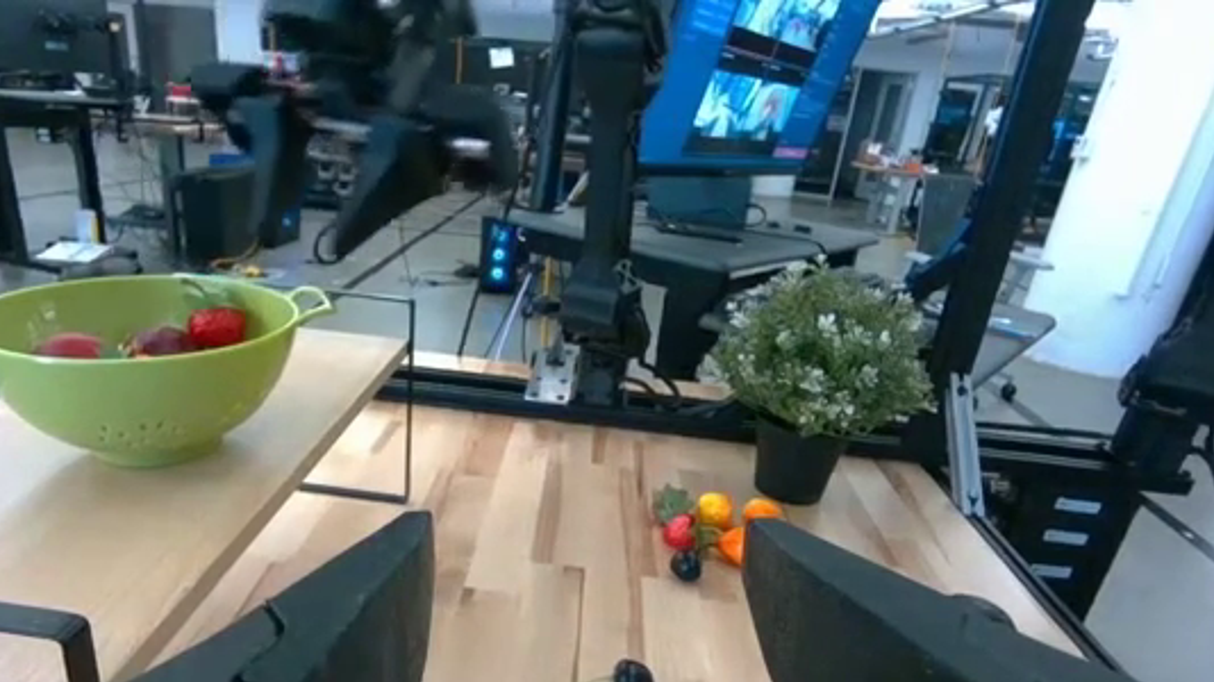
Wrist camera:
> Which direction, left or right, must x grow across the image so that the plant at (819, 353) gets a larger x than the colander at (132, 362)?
right
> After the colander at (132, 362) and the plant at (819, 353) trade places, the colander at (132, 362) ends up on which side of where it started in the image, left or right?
right
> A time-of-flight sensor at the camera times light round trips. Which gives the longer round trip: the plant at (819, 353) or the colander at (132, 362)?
the plant
